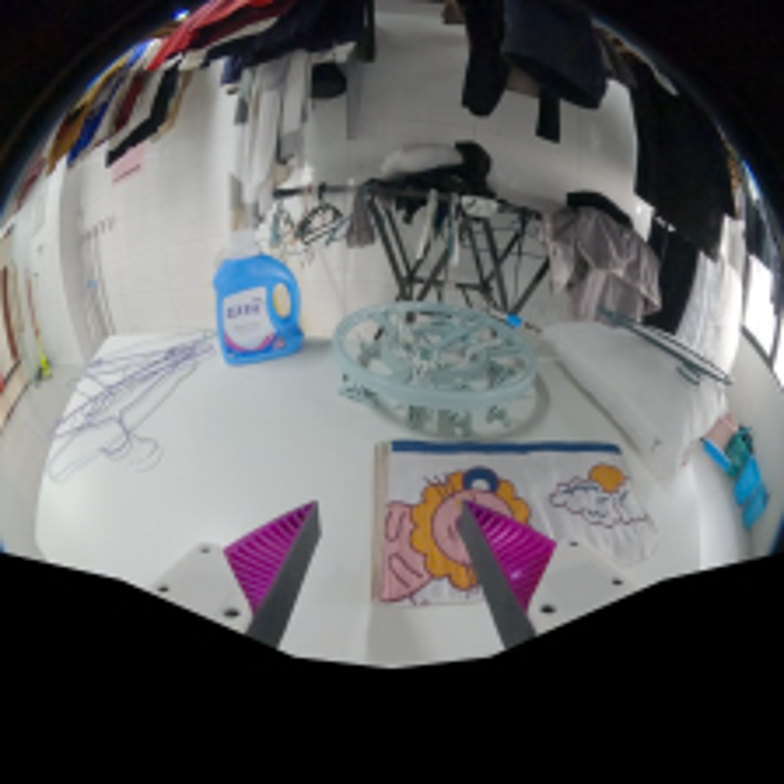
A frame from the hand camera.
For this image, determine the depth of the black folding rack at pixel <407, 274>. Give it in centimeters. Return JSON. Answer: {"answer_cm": 144.5}
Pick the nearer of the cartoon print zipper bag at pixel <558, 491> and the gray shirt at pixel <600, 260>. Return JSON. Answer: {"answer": "cartoon print zipper bag"}
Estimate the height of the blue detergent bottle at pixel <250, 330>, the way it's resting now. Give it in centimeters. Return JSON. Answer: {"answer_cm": 20.2}
